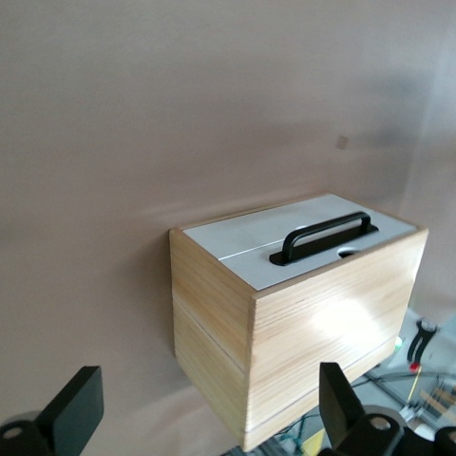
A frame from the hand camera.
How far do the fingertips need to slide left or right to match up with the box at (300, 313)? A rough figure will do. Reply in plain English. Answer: Should be 9 cm right.
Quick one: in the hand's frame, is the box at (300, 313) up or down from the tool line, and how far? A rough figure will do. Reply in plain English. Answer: Go 6 cm down.
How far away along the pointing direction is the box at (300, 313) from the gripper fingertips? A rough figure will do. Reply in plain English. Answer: That'd be 28 cm.
